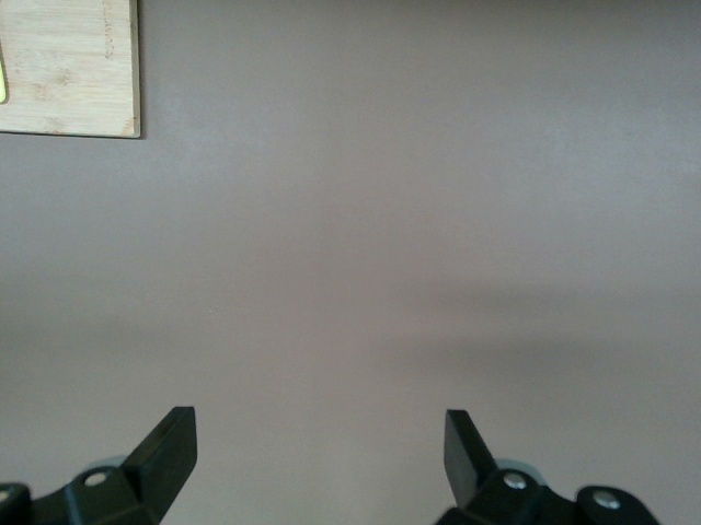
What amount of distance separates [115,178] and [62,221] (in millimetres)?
90

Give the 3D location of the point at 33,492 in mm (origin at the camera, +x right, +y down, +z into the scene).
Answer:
(-455, 326, 599)

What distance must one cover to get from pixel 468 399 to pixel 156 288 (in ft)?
1.45

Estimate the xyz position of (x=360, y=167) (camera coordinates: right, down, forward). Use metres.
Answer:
(0.009, -0.119, 0.525)

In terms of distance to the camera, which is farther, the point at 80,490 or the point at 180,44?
the point at 180,44

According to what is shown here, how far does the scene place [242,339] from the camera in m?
0.56

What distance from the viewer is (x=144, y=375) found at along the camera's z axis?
1.875 ft

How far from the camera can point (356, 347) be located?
0.56 m

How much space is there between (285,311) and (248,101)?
0.27 metres

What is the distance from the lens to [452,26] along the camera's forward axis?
498 millimetres

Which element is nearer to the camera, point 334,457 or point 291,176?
point 291,176

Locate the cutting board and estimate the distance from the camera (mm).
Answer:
(66,66), 495 mm

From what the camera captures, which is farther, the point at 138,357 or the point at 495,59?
the point at 138,357

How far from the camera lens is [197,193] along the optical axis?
53.1 centimetres

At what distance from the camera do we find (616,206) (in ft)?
1.75

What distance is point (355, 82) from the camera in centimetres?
50.9

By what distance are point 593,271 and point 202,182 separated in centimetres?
51.3

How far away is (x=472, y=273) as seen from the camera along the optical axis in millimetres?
547
